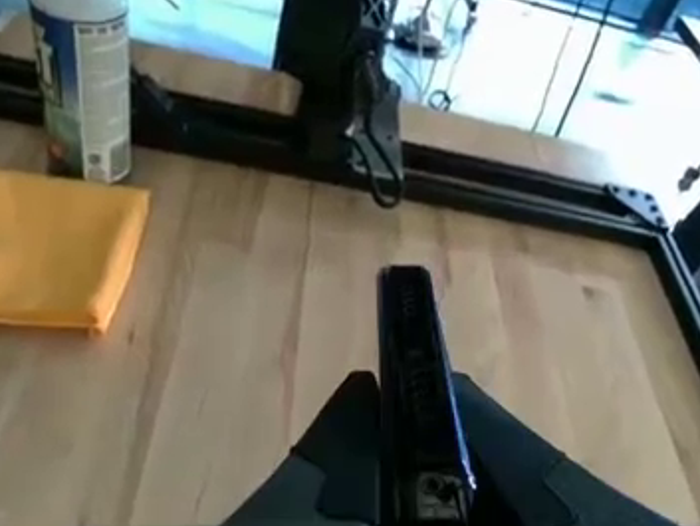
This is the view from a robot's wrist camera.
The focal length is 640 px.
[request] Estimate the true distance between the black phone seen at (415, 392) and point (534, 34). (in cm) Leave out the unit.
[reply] 340.9
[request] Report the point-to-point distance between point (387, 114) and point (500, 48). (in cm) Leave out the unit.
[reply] 255.7
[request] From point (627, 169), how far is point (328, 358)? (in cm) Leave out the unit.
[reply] 50.3
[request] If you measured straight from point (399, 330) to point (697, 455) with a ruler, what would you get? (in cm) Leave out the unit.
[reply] 50.6
